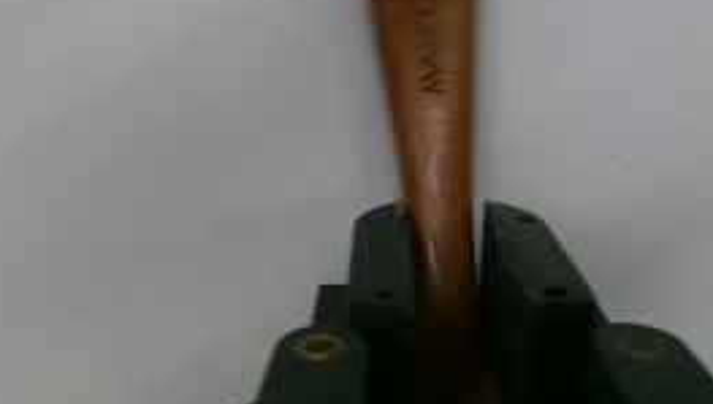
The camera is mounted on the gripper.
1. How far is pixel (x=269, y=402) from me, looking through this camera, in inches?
2.5
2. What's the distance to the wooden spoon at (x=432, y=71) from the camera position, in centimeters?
9.2
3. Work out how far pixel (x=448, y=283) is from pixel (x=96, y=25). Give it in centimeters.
9.4
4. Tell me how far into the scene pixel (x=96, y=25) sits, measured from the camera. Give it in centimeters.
12.8
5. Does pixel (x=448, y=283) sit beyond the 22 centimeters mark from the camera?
no
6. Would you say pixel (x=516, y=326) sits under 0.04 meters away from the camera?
no
